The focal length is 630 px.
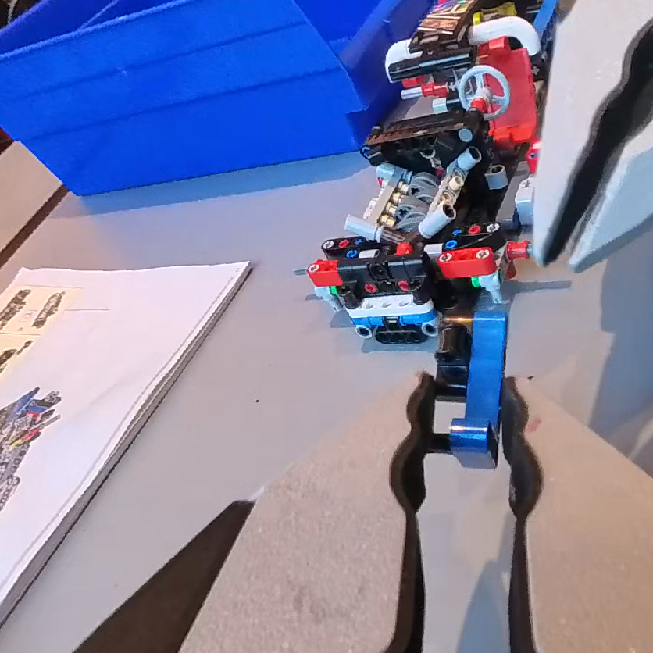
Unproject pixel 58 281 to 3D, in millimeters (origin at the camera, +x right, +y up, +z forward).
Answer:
(-160, 19, 460)

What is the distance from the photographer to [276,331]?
0.321 meters

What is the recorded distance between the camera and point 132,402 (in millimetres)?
325

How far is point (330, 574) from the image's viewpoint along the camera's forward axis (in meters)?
0.080

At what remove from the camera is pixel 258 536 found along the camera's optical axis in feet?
0.291

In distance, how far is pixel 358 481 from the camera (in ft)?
0.318

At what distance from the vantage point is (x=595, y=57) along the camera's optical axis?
157 millimetres

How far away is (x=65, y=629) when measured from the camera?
24.1cm

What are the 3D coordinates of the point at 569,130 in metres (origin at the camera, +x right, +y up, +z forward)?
(0.059, 0.045, 0.152)

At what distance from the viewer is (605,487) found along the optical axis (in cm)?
8.7

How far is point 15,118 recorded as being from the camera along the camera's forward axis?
531 mm
